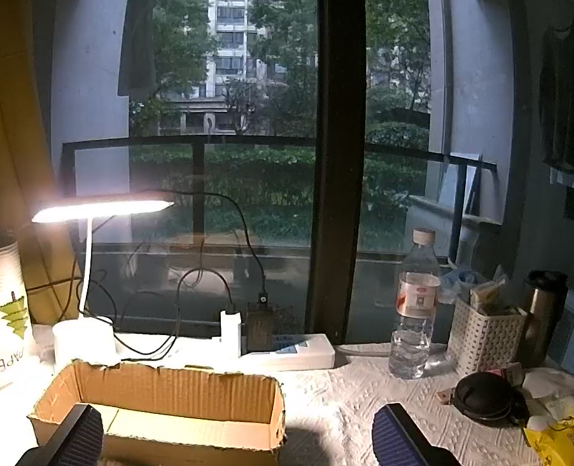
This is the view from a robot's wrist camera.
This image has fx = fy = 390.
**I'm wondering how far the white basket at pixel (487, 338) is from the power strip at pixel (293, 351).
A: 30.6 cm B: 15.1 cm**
A

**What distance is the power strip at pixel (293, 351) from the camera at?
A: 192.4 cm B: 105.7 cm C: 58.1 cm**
C

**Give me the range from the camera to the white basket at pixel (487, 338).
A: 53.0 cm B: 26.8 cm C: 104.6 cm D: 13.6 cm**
A

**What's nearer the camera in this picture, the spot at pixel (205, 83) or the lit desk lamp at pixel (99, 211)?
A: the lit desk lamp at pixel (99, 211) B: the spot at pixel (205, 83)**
A

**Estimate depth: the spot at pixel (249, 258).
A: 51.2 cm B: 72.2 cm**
B

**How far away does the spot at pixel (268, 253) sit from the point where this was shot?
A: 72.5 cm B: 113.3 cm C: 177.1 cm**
A

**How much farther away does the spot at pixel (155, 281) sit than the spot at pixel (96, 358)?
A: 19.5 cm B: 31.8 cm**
A

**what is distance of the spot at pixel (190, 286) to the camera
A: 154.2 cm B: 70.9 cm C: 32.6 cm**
B

